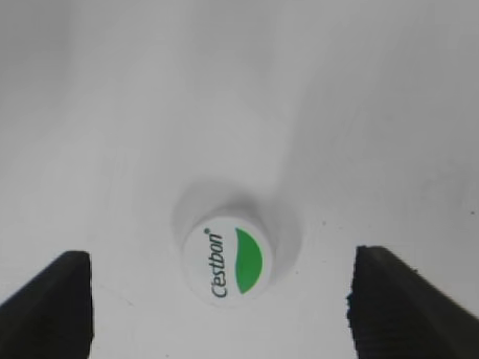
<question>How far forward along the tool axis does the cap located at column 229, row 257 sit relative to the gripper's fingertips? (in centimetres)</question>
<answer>3.7 cm.</answer>
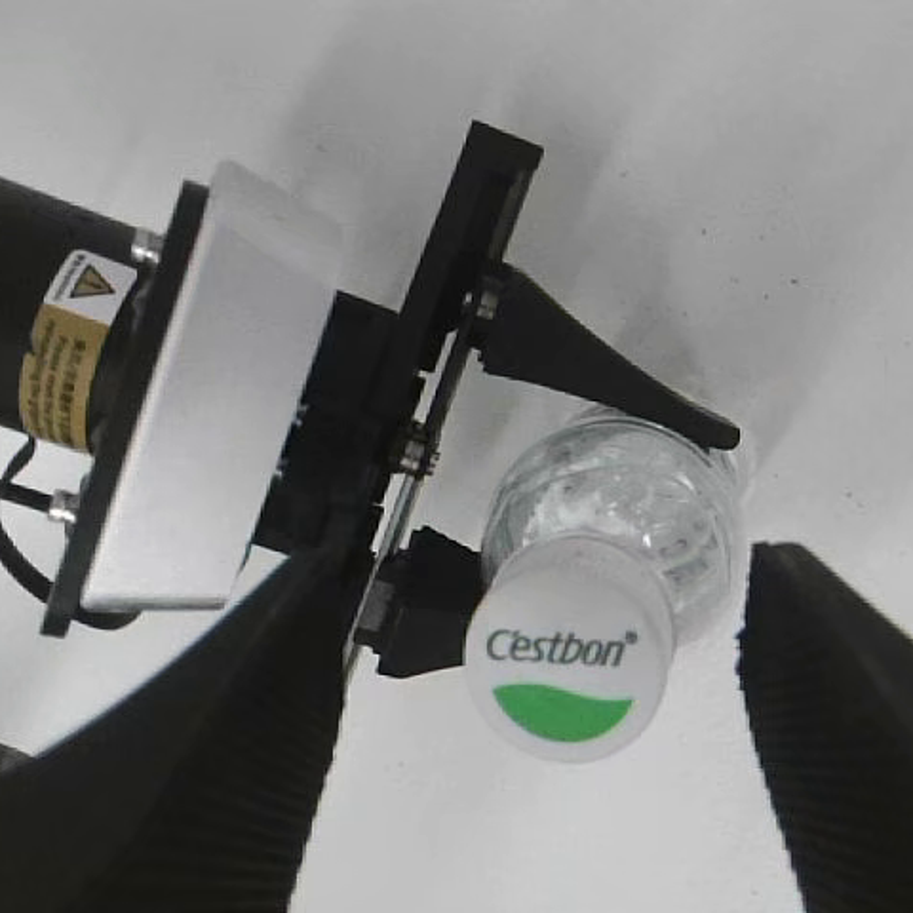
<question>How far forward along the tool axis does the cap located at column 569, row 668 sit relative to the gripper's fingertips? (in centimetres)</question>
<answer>0.9 cm.</answer>
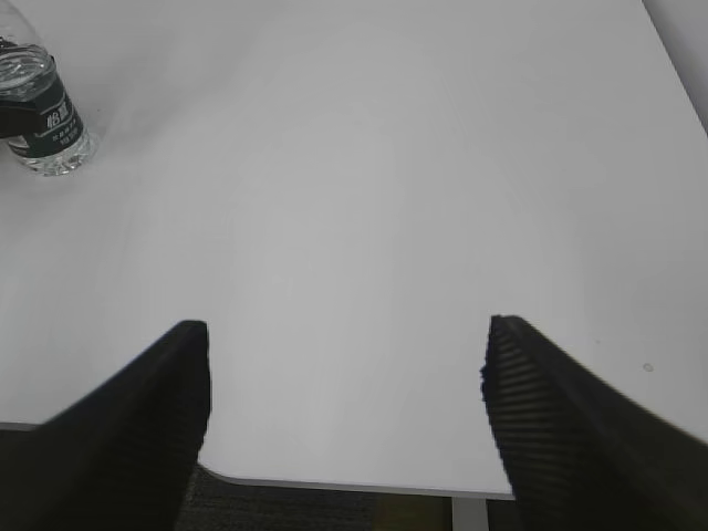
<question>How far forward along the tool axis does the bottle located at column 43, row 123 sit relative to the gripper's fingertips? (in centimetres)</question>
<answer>30.6 cm.</answer>
